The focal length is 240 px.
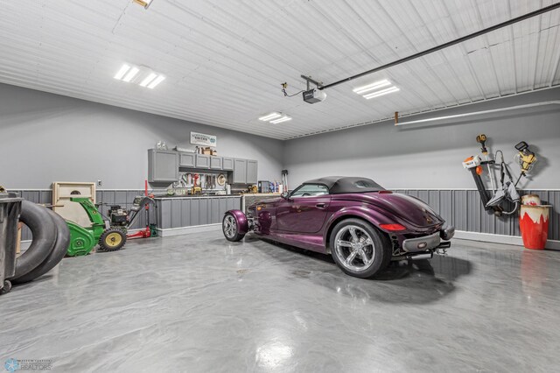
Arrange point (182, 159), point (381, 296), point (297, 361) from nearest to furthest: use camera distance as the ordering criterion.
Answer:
point (297, 361)
point (381, 296)
point (182, 159)

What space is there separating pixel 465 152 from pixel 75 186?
29.4ft

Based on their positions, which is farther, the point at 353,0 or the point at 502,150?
the point at 502,150

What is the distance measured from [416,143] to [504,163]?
6.10 feet

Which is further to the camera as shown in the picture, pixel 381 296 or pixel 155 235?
pixel 155 235

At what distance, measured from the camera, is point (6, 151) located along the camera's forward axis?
4.67 m

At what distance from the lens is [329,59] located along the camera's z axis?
386 cm

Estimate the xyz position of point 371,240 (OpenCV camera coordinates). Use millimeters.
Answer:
(1116, 657, 2971)

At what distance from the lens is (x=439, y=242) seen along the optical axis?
306cm

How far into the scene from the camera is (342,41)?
340 cm

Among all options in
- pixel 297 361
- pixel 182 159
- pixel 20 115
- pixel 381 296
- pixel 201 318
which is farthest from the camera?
pixel 182 159

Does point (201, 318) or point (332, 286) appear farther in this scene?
point (332, 286)

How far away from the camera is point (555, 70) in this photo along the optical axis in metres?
4.20

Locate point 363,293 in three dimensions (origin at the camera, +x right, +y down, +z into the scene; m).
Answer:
(0.88, 1.13, 2.56)

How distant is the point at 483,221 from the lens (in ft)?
18.0

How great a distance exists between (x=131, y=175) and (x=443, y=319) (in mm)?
6742

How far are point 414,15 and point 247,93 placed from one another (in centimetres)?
330

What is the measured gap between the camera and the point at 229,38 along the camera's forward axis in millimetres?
3336

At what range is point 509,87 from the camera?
4922mm

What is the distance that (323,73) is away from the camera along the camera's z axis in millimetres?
4348

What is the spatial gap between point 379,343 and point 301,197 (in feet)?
8.18

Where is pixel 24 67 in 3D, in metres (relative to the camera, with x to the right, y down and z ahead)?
(-4.27, -1.98, 4.06)

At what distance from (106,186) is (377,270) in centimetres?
615
